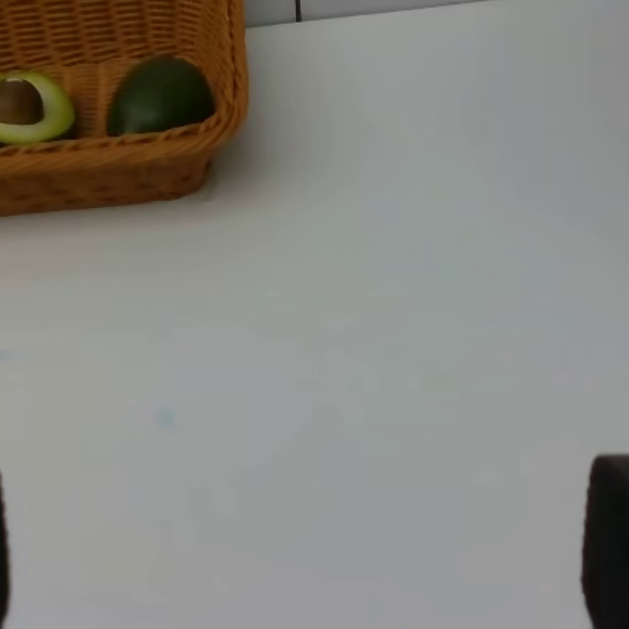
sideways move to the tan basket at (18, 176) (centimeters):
13.4 to the left
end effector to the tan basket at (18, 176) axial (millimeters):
362
